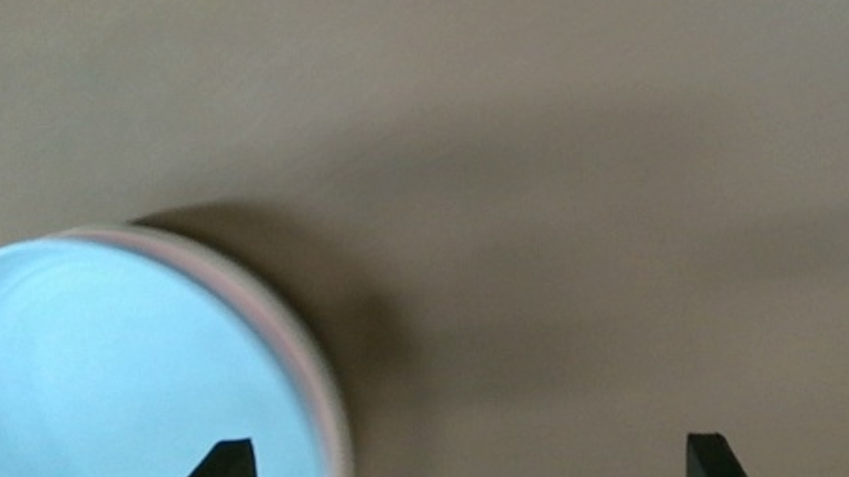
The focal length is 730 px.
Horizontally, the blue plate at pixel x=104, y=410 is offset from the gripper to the left.
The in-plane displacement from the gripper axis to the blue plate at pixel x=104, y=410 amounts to 17.8 cm to the left and 6.2 cm down.
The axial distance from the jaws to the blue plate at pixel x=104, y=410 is 16.1 cm.
